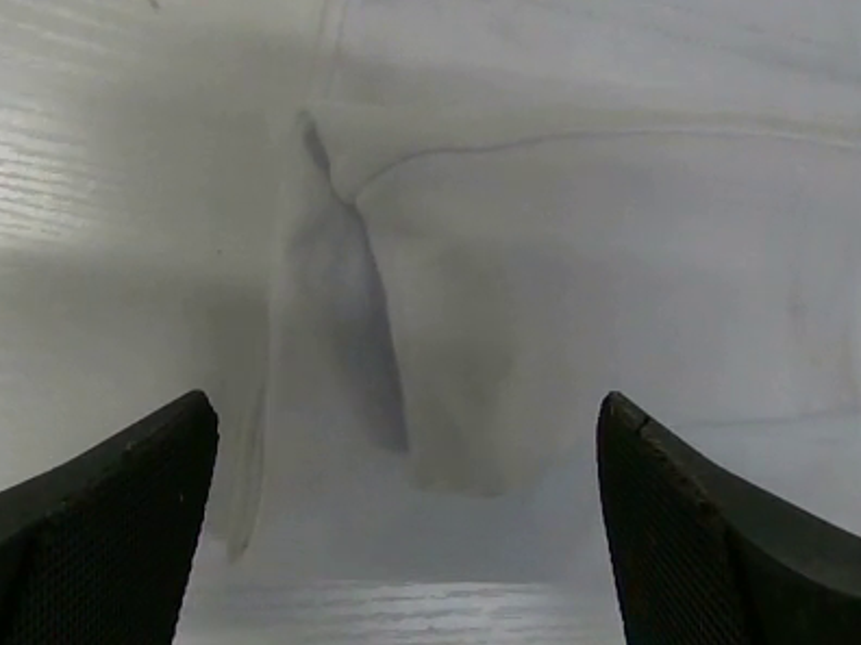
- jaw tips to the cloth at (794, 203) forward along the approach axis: 3.2 inches
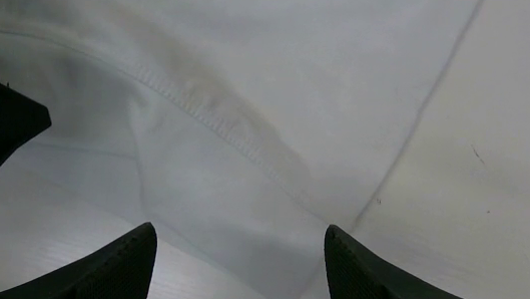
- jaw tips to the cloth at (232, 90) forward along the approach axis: 5.1 inches
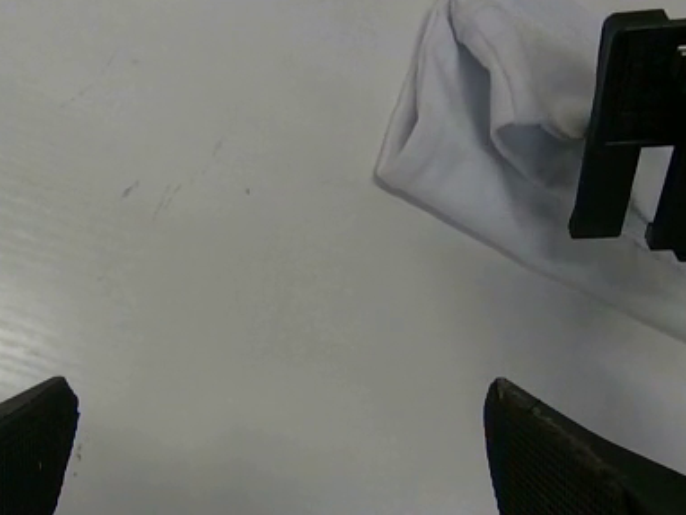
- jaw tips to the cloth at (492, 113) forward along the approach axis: 7.5 inches
